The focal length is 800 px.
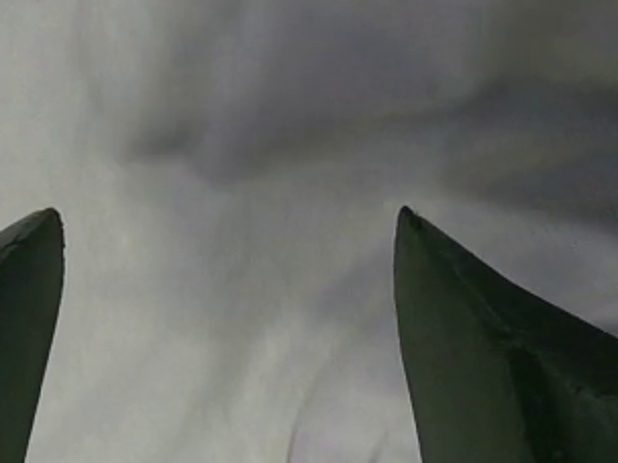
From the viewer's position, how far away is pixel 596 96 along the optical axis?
14.9 centimetres

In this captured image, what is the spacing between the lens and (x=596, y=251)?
16.8 cm

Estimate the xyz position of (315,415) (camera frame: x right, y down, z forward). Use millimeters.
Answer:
(1, 43, 199)

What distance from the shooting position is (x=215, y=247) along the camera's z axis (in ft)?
0.574

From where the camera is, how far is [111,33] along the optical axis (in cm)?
15.0

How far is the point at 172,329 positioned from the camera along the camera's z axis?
188 mm

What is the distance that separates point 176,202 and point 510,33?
7.5cm

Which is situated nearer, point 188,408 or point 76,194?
point 76,194

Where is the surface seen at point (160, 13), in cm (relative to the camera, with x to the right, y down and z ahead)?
(-2.8, -4.1, 14.7)

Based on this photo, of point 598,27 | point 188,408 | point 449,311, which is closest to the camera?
point 449,311

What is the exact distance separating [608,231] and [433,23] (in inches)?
2.24

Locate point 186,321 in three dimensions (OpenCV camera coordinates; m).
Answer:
(-0.028, 0.020, 0.187)

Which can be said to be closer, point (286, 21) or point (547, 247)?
point (286, 21)

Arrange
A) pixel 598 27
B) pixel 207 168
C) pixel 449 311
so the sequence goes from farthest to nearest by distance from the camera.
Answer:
pixel 207 168 → pixel 598 27 → pixel 449 311

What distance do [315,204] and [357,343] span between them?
0.122ft

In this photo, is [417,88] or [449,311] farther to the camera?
[417,88]

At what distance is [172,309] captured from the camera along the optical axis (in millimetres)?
185

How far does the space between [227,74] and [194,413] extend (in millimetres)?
90

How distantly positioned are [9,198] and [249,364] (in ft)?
0.219

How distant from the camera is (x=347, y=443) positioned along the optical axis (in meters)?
0.203

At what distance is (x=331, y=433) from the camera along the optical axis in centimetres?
20.2

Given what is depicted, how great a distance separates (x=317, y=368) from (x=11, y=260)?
9.1 centimetres

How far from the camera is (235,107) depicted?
0.157 m
